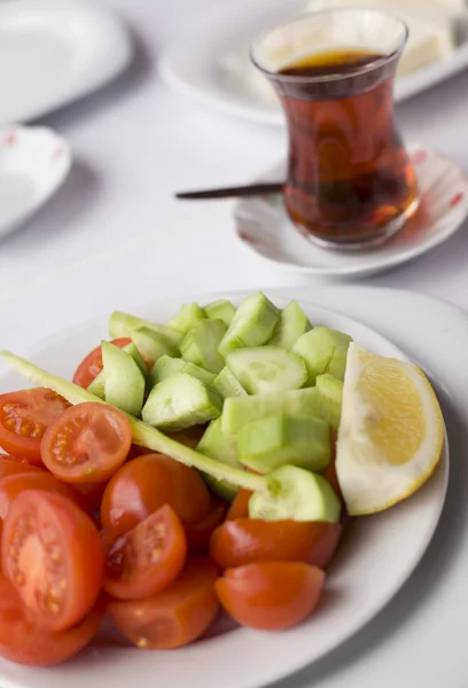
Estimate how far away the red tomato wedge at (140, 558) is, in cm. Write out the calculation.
Edge pixels: (104, 590), (184, 531)
Actual size: about 2.9 cm
Apparent size = sqrt((184 - 104)^2 + (590 - 531)^2) = 99 px
Focal length: about 1680 px
Depth = focal length * actual size / apparent size = 1680 * 2.9 / 99 = 49.2 cm
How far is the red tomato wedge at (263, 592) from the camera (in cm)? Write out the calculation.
Edge pixels: (215, 588), (323, 588)
Actual size: about 3.1 cm
Apparent size = 323 - 215 = 108 px
Depth = focal length * actual size / apparent size = 1680 * 3.1 / 108 = 48.2 cm
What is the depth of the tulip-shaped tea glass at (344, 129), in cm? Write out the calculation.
Edge pixels: (328, 10), (343, 248)
Actual size: about 8.9 cm
Apparent size = sqrt((343 - 328)^2 + (248 - 10)^2) = 238 px
Depth = focal length * actual size / apparent size = 1680 * 8.9 / 238 = 62.8 cm
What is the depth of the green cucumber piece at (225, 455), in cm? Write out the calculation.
Edge pixels: (209, 424), (231, 499)
Actual size: about 2.4 cm
Apparent size = sqrt((231 - 209)^2 + (499 - 424)^2) = 78 px
Depth = focal length * actual size / apparent size = 1680 * 2.4 / 78 = 51.7 cm
